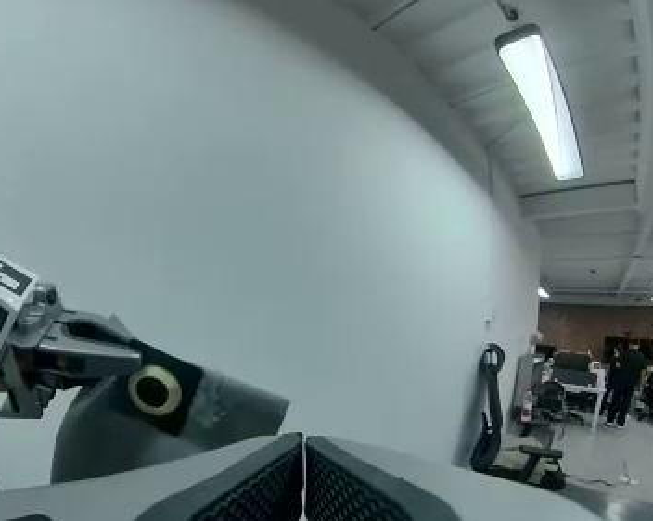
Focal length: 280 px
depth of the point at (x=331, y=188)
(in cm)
90.4

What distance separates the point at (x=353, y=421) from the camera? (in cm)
89.8

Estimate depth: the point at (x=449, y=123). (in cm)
153.9

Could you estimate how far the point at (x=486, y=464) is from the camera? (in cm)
123.8

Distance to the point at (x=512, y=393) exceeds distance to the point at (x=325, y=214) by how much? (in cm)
132.7

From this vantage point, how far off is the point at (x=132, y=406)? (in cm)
22.8

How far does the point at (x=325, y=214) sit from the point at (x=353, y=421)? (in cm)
72.4

